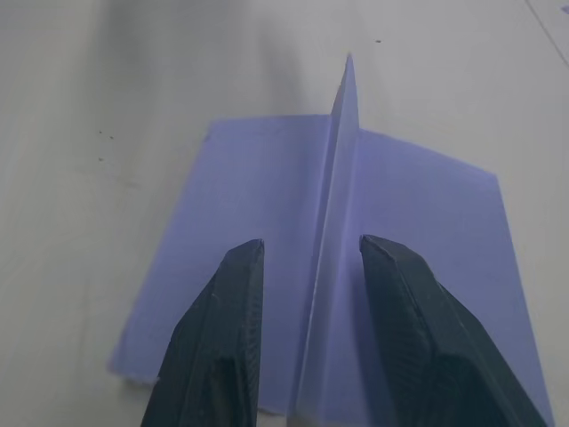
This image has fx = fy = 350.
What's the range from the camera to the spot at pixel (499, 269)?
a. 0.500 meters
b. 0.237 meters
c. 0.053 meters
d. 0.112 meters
d. 0.112 meters
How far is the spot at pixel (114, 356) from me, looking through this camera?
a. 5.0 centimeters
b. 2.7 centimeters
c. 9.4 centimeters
c. 9.4 centimeters
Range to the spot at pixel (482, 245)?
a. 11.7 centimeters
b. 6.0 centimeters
a. 11.7 centimeters
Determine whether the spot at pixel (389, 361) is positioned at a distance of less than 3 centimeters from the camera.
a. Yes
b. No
b. No
